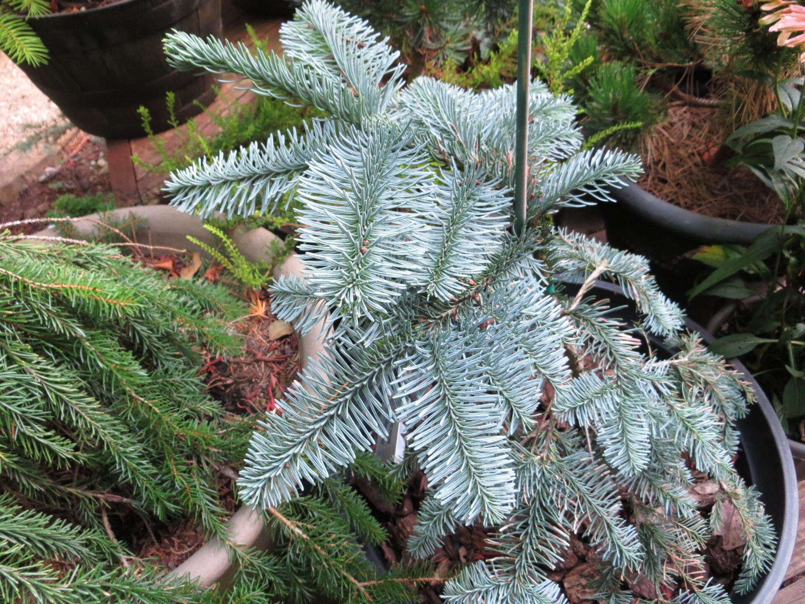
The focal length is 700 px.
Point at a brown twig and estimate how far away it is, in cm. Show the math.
Position in the image: (112, 536)
Edge pixels: (100, 506), (127, 567)
Size in pixels = sqrt((127 - 100)^2 + (567 - 506)^2) = 67 px
Real size: about 4.0 cm
Distance = focal length * real size / size in pixels = 700 * 4.0 / 67 = 41.8 cm
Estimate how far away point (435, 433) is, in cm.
29.7
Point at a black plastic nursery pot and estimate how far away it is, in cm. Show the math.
Position in the image: (669, 234)
Edge pixels: (601, 212), (748, 244)
Size in pixels = sqrt((748 - 601)^2 + (244 - 212)^2) = 150 px
Real size: about 13.2 cm
Distance = focal length * real size / size in pixels = 700 * 13.2 / 150 = 61.6 cm
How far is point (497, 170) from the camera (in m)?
0.337
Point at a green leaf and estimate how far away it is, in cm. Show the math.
Position in the image: (738, 262)
Edge pixels: (687, 295), (776, 238)
Size in pixels = sqrt((776 - 687)^2 + (295 - 238)^2) = 106 px
Real size: about 7.9 cm
Distance = focal length * real size / size in pixels = 700 * 7.9 / 106 = 52.2 cm
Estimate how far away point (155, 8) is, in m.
0.667
